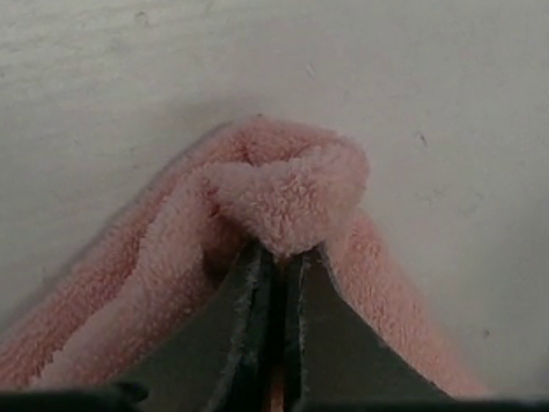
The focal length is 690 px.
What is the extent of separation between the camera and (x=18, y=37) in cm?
14.4

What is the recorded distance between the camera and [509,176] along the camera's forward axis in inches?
8.37

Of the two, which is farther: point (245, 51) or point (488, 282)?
point (488, 282)

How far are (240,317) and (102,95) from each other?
74 millimetres

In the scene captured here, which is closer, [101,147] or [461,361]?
[101,147]

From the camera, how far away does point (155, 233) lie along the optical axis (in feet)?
0.48

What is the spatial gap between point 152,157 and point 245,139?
2.2cm

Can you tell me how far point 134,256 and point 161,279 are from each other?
1.6 cm

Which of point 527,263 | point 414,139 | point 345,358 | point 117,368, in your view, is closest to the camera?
point 345,358

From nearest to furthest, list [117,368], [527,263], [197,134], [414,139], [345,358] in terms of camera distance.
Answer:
[345,358] < [117,368] < [197,134] < [414,139] < [527,263]

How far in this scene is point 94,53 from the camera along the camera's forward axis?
0.15 meters

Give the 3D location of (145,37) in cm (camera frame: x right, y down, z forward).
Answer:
(-2.9, -3.9, 15.6)

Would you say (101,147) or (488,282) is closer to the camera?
(101,147)

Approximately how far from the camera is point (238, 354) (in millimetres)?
88

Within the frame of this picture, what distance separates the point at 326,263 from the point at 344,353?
1.63 inches

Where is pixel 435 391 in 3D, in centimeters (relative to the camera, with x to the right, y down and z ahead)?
(1.8, 2.0, 7.6)

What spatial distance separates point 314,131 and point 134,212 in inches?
1.77

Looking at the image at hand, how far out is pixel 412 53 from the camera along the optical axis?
19.1 cm

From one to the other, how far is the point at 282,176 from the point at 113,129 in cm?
4.2

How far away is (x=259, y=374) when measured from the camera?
8.2cm

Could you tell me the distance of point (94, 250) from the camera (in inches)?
6.09

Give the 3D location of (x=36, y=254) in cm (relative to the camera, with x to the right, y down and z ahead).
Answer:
(-5.0, 1.0, 15.1)

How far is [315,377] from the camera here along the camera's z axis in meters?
0.08
